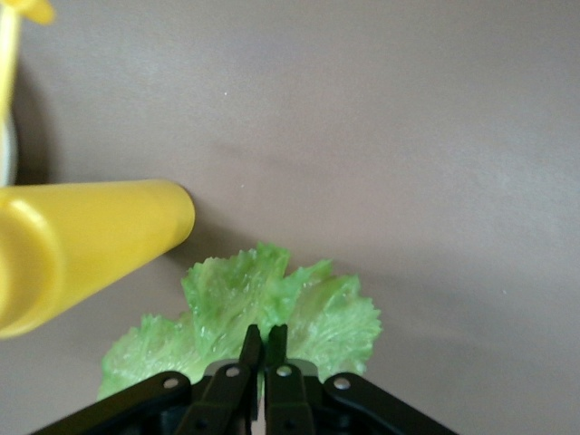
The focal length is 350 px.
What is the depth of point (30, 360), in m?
0.250
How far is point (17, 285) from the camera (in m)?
0.092
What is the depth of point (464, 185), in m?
0.229
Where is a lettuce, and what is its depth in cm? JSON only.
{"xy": [246, 289], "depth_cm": 18.5}
